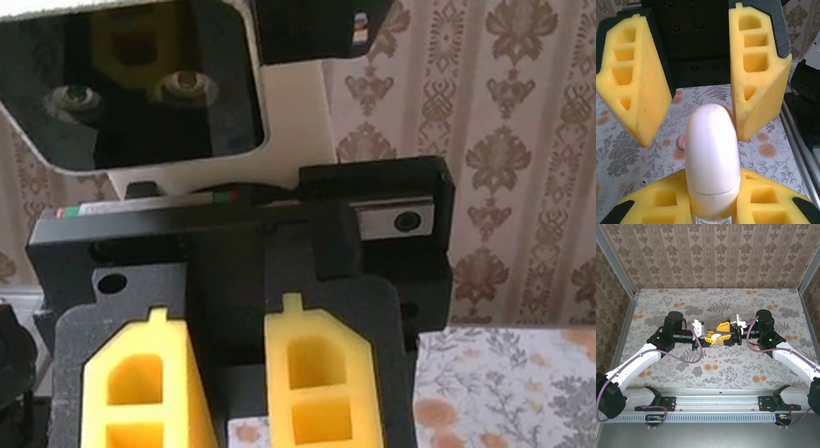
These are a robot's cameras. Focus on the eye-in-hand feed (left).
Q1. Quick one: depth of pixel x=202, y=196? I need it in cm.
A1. ~15.2 centimetres

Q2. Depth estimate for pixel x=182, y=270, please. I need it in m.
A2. ~0.139 metres

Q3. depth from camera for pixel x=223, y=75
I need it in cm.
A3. ~10.5 centimetres

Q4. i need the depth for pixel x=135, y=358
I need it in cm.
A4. ~12.4 centimetres

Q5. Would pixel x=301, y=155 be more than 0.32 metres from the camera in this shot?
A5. Nope

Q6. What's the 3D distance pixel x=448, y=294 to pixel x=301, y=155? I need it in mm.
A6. ~48 millimetres

